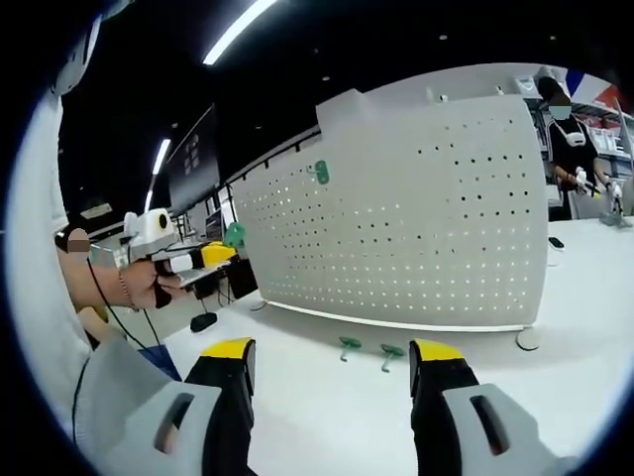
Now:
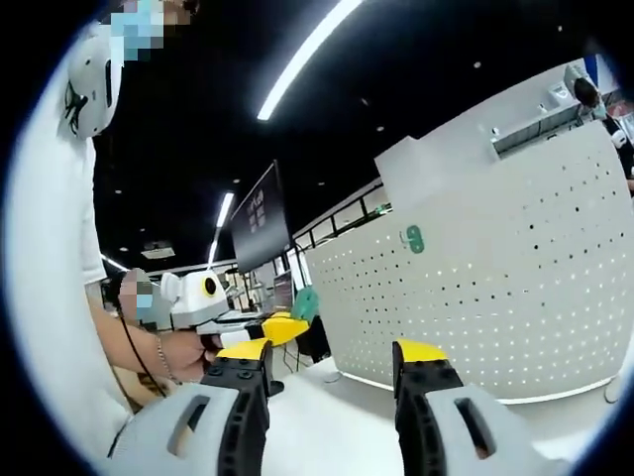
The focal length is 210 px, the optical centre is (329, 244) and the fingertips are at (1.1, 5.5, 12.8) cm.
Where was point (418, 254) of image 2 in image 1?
[324, 185]
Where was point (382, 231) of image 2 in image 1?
[298, 167]
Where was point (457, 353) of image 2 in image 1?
[374, 287]
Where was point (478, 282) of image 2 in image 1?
[391, 223]
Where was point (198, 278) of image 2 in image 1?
[154, 214]
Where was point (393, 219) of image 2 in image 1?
[307, 156]
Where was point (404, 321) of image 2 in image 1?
[326, 255]
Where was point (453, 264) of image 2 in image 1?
[367, 204]
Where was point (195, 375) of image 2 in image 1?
[149, 300]
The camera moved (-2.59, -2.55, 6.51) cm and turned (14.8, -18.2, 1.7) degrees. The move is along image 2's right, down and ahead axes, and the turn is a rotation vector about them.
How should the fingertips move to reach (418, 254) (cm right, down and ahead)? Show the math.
In image 1: (324, 185)
Lens distortion: too large to triangulate
Depth ≈ 31.2 cm
Right of the camera ≈ 14.2 cm
Down from the camera ≈ 1.6 cm
From the fingertips = (right, down, depth) − fingertips = (14.2, 1.6, 31.2) − (1.1, 5.5, 12.8) = (13.1, -3.9, 18.4) cm
Would closing now pinch that exact spot? no
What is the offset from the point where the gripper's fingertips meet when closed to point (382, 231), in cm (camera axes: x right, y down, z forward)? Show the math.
In image 1: (298, 167)
Lens distortion: too large to triangulate
Depth ≈ 36.4 cm
Right of the camera ≈ 9.5 cm
Down from the camera ≈ -2.2 cm
From the fingertips = (right, down, depth) − fingertips = (9.5, -2.2, 36.4) − (1.1, 5.5, 12.8) = (8.4, -7.7, 23.6) cm
Would closing now pinch that exact spot? no
